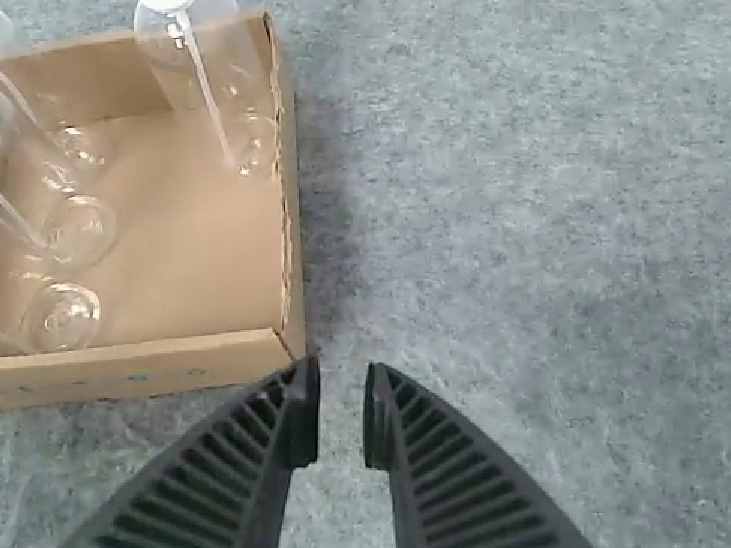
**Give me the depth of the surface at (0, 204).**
The surface at (0, 204) sits about 29.5 cm away.

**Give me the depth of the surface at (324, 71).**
The surface at (324, 71) sits about 35.9 cm away.

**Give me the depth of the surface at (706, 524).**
The surface at (706, 524) sits about 23.8 cm away.

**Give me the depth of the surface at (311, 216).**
The surface at (311, 216) sits about 31.8 cm away.

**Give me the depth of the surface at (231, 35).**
The surface at (231, 35) sits about 27.2 cm away.

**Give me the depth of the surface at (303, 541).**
The surface at (303, 541) sits about 25.6 cm away.

